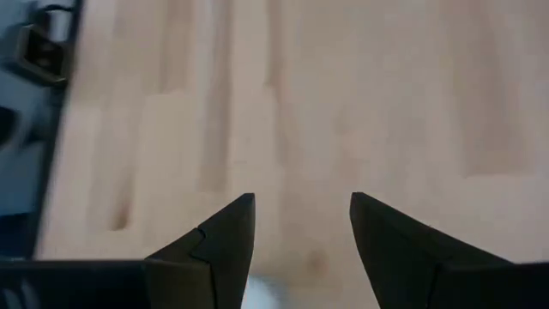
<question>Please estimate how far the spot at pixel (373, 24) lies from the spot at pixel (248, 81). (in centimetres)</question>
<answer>13.6cm</answer>
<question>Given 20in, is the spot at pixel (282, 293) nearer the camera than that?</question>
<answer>Yes</answer>
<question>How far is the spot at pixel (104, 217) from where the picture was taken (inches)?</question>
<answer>10.7in</answer>
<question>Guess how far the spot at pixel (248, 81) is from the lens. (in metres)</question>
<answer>0.280m</answer>
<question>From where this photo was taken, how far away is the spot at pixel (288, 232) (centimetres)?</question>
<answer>24.0cm</answer>
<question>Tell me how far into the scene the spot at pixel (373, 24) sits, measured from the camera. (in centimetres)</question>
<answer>27.1cm</answer>
